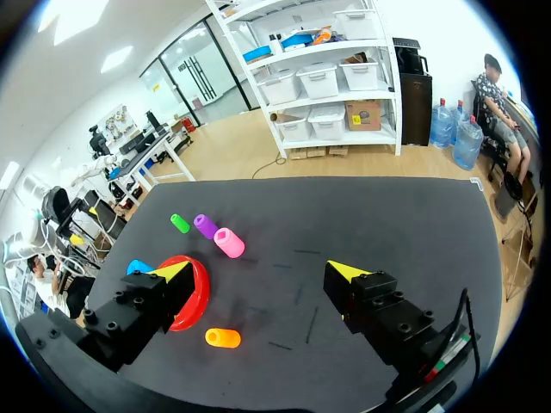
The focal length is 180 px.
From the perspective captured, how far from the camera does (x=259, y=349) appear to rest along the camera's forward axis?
0.203 m

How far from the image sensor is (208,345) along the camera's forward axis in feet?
0.744

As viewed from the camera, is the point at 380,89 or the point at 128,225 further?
the point at 380,89

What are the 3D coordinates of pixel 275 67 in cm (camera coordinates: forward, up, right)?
(142.1, 130.0, 10.6)

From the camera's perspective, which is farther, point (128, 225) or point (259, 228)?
point (128, 225)

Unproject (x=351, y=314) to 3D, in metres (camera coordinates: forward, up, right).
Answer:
(0.067, -0.054, 0.041)

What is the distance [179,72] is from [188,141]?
1636 mm

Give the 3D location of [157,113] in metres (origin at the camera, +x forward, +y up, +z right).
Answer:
(3.842, 2.356, -2.860)

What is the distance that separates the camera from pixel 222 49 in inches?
92.74

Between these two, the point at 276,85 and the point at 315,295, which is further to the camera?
the point at 276,85

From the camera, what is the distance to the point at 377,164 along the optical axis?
124.7cm

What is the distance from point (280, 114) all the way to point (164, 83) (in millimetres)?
3622

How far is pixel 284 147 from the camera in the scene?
5.435 ft

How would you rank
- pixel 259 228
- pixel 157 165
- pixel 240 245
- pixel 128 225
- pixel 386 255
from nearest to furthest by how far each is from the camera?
pixel 386 255
pixel 240 245
pixel 259 228
pixel 128 225
pixel 157 165

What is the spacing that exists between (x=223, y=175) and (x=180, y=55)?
9.946 feet

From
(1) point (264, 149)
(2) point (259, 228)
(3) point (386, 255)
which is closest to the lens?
(3) point (386, 255)

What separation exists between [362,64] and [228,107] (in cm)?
315.3

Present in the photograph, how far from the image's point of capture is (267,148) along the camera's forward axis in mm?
2040

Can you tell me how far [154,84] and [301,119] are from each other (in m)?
4.082

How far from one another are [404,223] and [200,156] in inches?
115.07

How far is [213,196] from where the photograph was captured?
504 mm

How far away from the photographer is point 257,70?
4.249 feet

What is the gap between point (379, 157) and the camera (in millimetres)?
1277
